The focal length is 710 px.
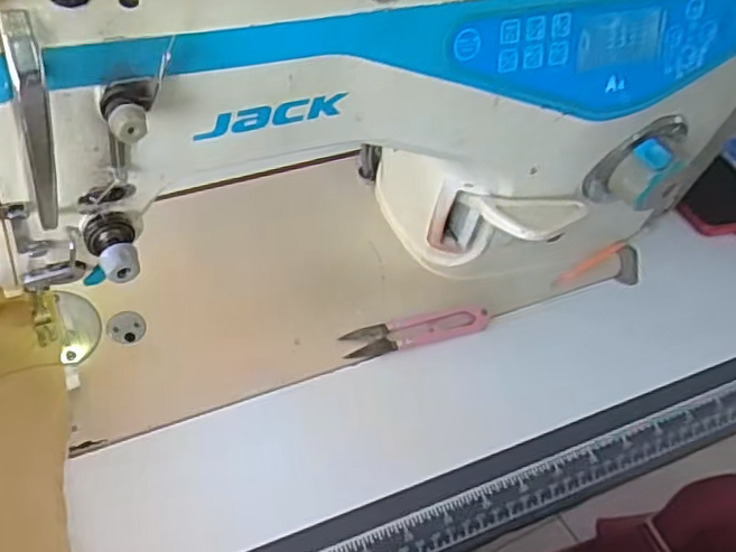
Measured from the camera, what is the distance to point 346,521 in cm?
38.3

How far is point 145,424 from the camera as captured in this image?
0.39 metres

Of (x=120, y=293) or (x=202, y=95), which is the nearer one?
(x=202, y=95)

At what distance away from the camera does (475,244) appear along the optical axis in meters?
0.50

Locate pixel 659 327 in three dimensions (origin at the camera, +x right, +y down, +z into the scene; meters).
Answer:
(0.189, 0.034, 0.540)

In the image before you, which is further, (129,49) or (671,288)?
(671,288)

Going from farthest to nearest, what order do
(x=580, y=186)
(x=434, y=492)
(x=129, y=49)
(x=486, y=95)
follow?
(x=580, y=186) → (x=434, y=492) → (x=486, y=95) → (x=129, y=49)

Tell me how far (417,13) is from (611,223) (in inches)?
11.48

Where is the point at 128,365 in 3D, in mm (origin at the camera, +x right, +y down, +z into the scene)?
(-147, 55, 414)

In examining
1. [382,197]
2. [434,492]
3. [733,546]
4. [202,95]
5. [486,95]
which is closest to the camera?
[202,95]

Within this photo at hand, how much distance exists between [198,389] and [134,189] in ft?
0.49

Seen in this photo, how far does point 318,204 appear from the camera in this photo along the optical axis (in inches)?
21.66

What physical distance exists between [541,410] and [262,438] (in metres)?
0.17

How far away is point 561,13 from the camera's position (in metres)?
0.37

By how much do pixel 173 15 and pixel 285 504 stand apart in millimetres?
252

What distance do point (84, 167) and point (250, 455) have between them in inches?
7.35

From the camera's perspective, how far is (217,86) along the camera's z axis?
298mm

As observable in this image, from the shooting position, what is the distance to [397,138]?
0.38 m

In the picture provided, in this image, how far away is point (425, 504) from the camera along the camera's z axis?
403 mm

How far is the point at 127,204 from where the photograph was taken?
0.32 metres

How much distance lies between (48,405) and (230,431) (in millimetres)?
106

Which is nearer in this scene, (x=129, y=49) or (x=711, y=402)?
(x=129, y=49)

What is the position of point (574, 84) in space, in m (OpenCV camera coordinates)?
(0.099, -0.098, 0.388)
